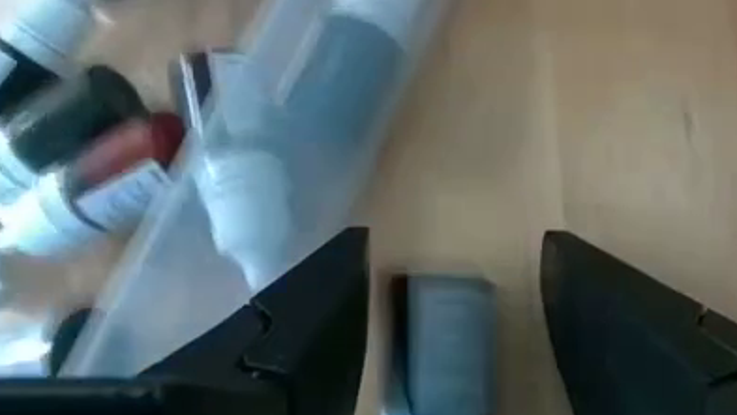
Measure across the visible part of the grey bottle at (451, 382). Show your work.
True size ≈ 2.0 cm
Edges: (385, 379), (493, 384)
Size in the image = √((493 − 385)² + (384 − 379)²) = 108 px
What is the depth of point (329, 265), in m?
0.087
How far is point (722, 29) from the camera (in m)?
0.123
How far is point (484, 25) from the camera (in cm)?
14.1
